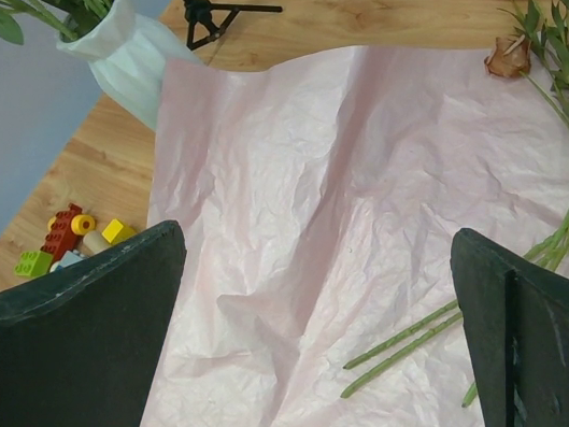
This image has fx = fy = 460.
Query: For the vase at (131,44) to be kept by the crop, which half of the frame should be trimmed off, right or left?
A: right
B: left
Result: A
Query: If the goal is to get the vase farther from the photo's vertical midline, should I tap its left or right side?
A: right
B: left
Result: A
